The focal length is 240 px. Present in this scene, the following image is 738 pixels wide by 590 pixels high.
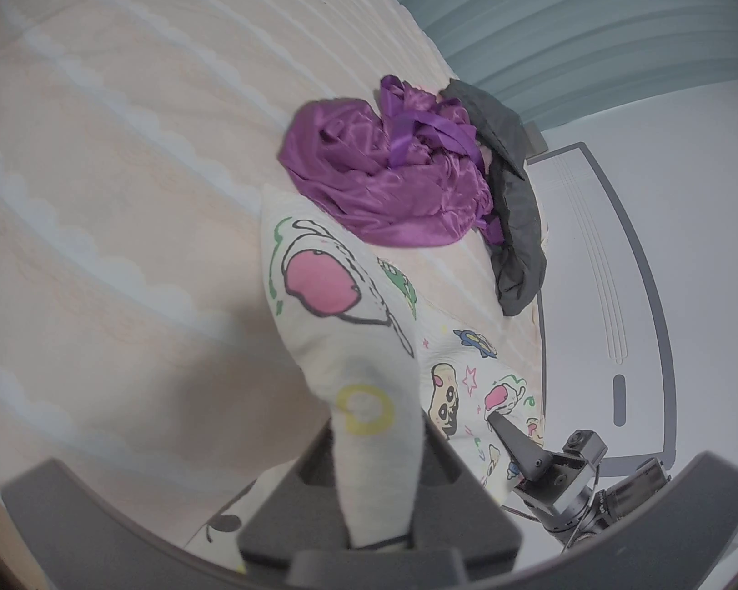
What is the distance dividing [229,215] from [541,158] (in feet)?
5.053

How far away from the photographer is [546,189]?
0.915 m

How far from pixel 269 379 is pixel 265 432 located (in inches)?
1.21

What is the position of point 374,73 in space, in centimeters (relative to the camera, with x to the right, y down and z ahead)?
(0.6, -31.8, 25.5)

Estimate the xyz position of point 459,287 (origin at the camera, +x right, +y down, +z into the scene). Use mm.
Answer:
(124, -9, 312)

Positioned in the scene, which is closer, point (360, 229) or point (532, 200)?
point (360, 229)

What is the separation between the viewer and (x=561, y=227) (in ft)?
2.626

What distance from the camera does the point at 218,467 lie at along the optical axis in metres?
0.097

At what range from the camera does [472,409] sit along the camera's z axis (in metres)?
0.160

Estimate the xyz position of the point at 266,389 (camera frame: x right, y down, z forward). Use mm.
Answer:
(-58, 54, 124)

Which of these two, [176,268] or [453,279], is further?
[453,279]

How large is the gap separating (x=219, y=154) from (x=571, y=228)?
1163mm

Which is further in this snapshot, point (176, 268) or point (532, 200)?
point (532, 200)

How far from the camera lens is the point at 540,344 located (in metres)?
0.705

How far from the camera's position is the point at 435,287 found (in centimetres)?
26.6

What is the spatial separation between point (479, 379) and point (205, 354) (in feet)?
0.611

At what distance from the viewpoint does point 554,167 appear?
0.913m

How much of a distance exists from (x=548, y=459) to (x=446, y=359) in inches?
5.21

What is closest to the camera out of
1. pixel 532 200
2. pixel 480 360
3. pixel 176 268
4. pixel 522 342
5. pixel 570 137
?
pixel 176 268

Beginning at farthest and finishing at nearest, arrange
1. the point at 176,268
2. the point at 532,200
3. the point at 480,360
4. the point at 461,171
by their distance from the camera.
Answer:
1. the point at 532,200
2. the point at 461,171
3. the point at 480,360
4. the point at 176,268

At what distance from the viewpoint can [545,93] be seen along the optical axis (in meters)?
0.881

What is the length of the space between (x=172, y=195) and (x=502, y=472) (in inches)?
11.54

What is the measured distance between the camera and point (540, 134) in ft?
3.455
